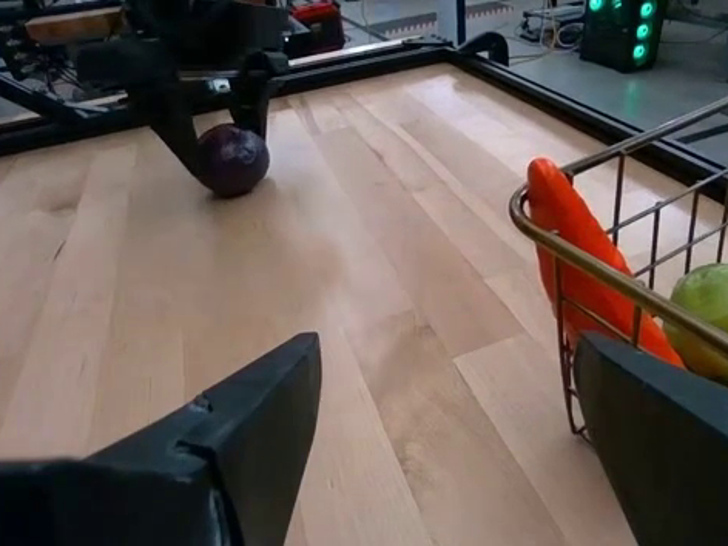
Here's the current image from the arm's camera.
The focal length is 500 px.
What is the depth value of the surface at (674, 31)? Give it in m. Number only.
3.914
Which one is less deep in the scene, the surface at (225, 76) or the orange carrot seen at (565, 213)?
orange carrot seen at (565, 213)
From where this photo was taken, how far away is the surface at (2, 369)? Give it in m. Number only.
0.315
Estimate how far from the lens the surface at (548, 130) is. Give it in m. Number only.
0.488
Roughly how far is the surface at (25, 17) from the orange carrot seen at (565, 213) in the actual scene? Give it in m. Number only.
2.182
The surface at (198, 25): more than 0.68 m from the lens or not? Answer yes or no.
No.
What's the distance from my viewpoint to the surface at (637, 330)? Give it in m. Number only.
0.150
Checking: how far is the surface at (25, 17) from my camera right now? Give it in m. Number only.
1.758
